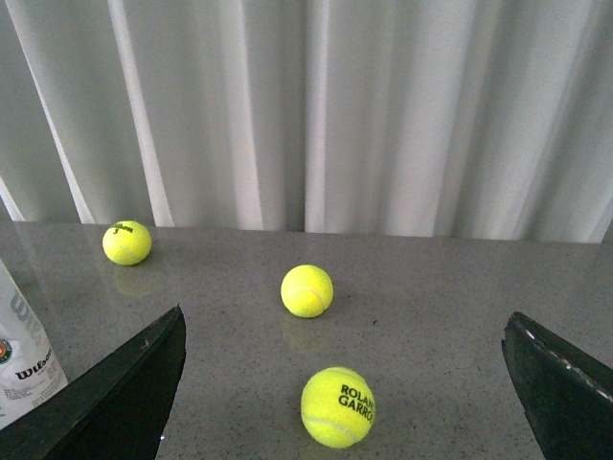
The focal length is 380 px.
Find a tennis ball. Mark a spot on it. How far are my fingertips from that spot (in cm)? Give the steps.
Where the fingertips would meet: pixel (336, 320), depth ≈ 10.0 cm
Tennis ball: pixel (337, 404), depth ≈ 32.8 cm
Ahead = object depth - fingertip depth = 32.8 - 10.0 = 22.8 cm
Right of the fingertips ≈ 1.9 cm
Down from the fingertips ≈ 12.5 cm
Total distance = √(ahead² + right² + down²) = √(22.8² + 1.9² + 12.5²) = 26.1 cm
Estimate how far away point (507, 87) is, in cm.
58.6
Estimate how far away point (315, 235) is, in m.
0.70
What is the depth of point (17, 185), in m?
0.68
